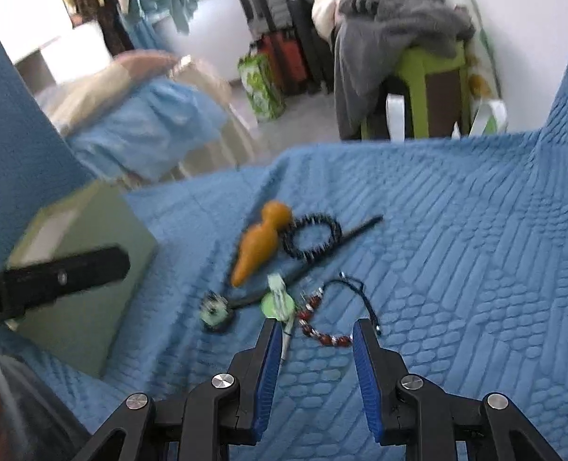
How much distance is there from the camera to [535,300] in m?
0.15

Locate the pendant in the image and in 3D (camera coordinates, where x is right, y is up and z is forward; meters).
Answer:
(216,310), at (-0.055, -0.063, 0.219)

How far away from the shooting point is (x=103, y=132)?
19.54 inches

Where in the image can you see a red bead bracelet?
[321, 336]

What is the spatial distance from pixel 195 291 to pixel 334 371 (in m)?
0.15

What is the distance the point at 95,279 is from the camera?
11.5 centimetres

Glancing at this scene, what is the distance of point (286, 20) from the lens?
126.0 cm

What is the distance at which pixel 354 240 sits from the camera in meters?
0.24

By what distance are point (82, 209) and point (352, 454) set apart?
302 millimetres

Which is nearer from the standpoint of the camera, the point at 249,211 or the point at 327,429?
the point at 327,429

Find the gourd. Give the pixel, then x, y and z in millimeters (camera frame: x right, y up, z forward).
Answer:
[260, 245], at (-19, -12, 238)

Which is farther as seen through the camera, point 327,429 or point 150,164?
point 150,164

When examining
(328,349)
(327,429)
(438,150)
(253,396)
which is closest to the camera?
(253,396)

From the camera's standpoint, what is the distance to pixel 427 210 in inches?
9.36

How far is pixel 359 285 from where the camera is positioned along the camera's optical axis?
0.21 m

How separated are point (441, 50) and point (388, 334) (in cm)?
60.9

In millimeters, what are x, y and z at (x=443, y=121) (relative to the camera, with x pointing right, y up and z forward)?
(408, 295, 636)

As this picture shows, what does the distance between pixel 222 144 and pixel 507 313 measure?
905mm

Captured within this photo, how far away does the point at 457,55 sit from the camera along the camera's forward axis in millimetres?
478

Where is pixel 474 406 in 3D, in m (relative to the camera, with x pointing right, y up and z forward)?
(0.051, -0.048, 0.055)
